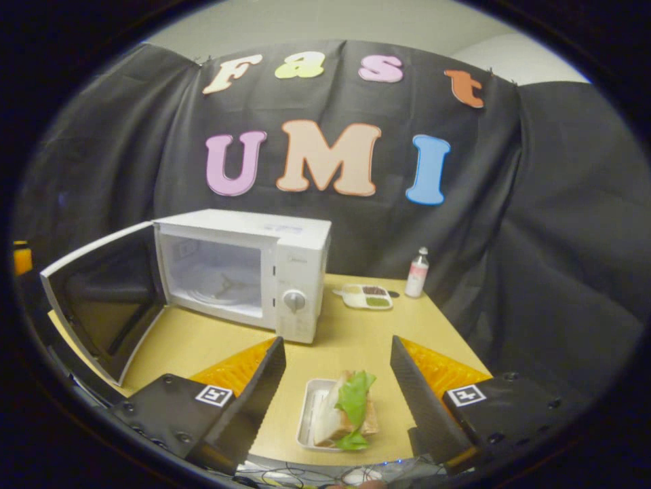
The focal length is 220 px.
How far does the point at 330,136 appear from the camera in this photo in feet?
2.35

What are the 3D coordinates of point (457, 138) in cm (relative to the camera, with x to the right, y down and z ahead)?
(52.8, -49.9, 66.2)

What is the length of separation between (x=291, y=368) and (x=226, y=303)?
0.24 meters

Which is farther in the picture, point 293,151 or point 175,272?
point 293,151

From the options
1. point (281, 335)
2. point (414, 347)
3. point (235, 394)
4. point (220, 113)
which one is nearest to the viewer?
point (235, 394)

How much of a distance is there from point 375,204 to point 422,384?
757mm

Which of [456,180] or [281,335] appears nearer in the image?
[281,335]

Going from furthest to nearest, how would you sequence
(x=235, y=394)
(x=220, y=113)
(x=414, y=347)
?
(x=220, y=113) → (x=414, y=347) → (x=235, y=394)

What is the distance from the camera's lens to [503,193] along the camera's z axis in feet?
2.22

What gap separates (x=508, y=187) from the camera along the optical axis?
65.9cm

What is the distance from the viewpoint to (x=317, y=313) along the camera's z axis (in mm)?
503

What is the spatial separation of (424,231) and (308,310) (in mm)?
603

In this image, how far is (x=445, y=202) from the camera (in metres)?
0.75

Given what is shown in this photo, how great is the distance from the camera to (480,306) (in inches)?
31.48

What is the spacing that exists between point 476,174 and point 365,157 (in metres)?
0.47

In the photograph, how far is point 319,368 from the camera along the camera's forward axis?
14.85 inches

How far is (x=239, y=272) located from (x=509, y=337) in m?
1.10

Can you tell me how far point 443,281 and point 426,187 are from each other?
1.527ft

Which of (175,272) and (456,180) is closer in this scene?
(175,272)

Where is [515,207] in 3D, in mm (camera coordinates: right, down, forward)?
(812, -190, 650)

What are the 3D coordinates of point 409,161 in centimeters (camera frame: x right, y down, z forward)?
(31.0, -35.9, 71.8)

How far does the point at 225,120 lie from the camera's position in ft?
2.21

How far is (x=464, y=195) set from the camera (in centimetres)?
71.7
